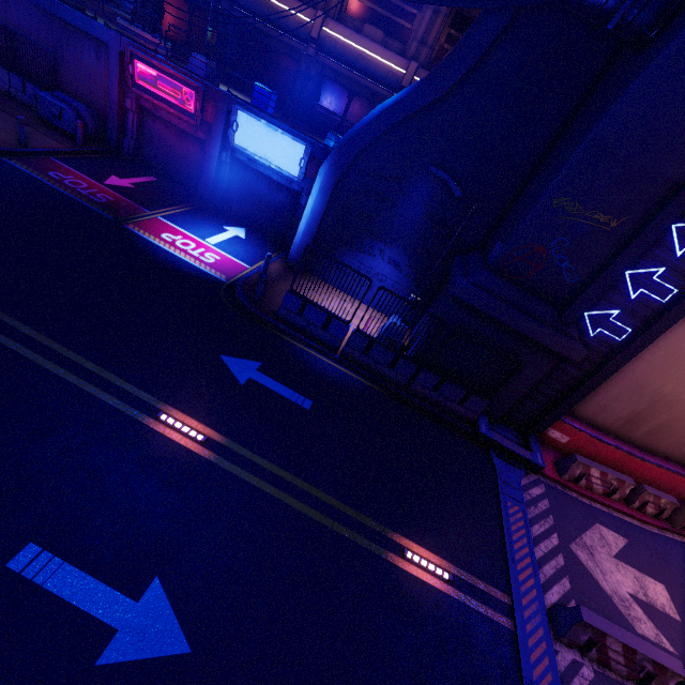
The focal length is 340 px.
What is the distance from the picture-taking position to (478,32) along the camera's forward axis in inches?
393

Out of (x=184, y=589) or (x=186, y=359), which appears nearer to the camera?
(x=184, y=589)

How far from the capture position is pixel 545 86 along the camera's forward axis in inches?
408

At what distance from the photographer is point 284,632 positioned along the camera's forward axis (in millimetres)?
5676

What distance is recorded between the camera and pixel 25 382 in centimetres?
699

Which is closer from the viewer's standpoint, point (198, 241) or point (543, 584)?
point (543, 584)

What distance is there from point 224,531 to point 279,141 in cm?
1450

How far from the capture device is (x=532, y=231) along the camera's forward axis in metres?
9.70

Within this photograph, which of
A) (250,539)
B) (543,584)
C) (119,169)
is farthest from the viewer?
(119,169)

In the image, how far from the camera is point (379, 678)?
5734 millimetres

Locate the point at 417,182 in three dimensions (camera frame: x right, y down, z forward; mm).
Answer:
(2768, -5869, 12562)

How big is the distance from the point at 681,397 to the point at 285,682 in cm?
1430

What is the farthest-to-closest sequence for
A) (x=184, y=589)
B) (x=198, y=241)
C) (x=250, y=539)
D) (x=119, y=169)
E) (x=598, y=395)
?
(x=119, y=169) → (x=198, y=241) → (x=598, y=395) → (x=250, y=539) → (x=184, y=589)

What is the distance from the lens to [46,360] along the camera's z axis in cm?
754

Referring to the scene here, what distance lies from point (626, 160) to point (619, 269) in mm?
2702

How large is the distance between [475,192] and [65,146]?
57.6 ft

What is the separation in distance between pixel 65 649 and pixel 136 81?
19.5 meters

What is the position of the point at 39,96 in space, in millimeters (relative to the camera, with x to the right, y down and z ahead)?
(-13552, -10971, 15297)

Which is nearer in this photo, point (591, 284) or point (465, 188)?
point (591, 284)

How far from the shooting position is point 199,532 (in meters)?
6.26

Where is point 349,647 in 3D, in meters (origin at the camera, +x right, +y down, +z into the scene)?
(0.12, 5.23, 5.89)

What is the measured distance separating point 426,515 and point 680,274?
9302 millimetres

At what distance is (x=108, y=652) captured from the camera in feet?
15.5
